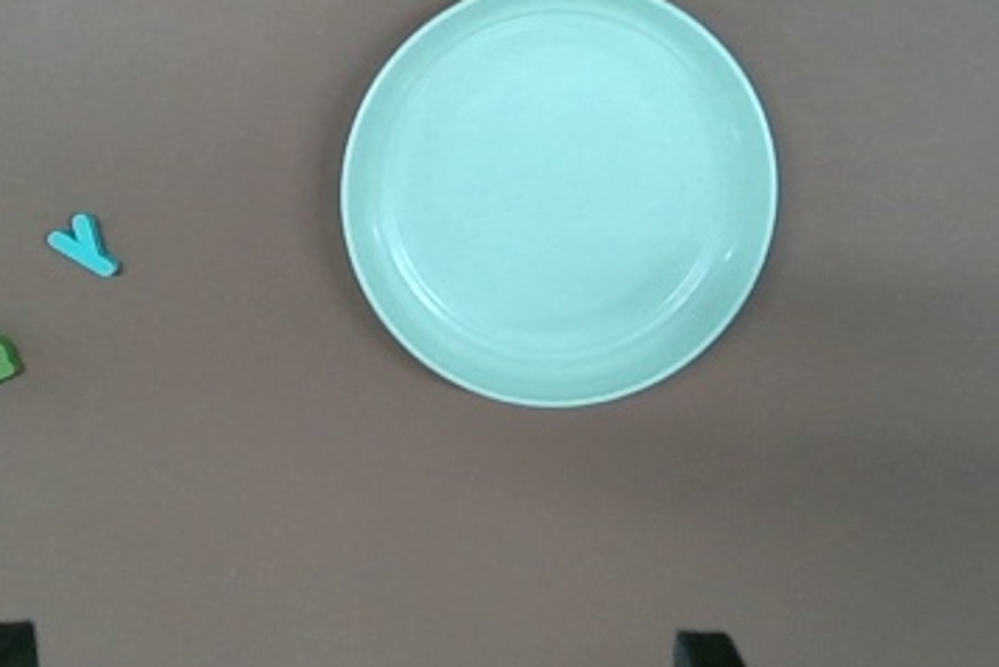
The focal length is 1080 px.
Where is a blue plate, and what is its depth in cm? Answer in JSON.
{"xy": [562, 160], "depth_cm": 50.9}
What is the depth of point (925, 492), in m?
0.544
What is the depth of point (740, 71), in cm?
47.9
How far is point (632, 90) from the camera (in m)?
0.499
